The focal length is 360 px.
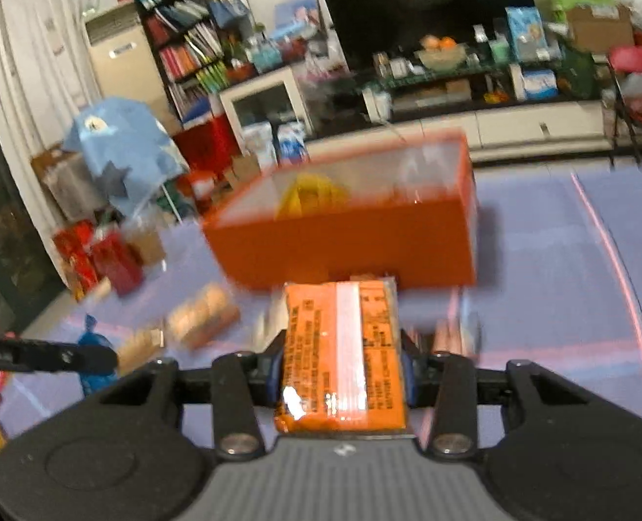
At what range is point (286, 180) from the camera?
0.51m

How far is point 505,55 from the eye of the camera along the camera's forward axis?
1.20m

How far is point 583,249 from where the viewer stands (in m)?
0.29

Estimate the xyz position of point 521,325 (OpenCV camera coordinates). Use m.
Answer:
(0.156, 0.052, 0.253)

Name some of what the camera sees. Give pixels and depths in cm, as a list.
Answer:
- orange wafer packet (342, 355): 10.9 cm

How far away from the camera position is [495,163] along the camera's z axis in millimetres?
1392

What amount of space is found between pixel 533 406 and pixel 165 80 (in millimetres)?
2651

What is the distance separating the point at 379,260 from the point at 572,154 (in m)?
1.41

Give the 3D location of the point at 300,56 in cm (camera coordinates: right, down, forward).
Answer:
(-12.4, -104.8, 167.8)

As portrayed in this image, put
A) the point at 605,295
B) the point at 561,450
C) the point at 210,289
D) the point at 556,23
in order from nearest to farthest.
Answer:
the point at 561,450
the point at 605,295
the point at 210,289
the point at 556,23

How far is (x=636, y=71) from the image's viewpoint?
82.4cm

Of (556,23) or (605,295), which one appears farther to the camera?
(556,23)

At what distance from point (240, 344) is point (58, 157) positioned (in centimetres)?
213.6

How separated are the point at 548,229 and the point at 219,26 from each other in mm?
2139

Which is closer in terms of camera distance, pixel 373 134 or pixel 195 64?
pixel 373 134

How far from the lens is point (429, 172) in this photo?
16.62 inches

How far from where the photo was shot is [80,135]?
1.33 metres

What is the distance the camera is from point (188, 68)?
2.03 m
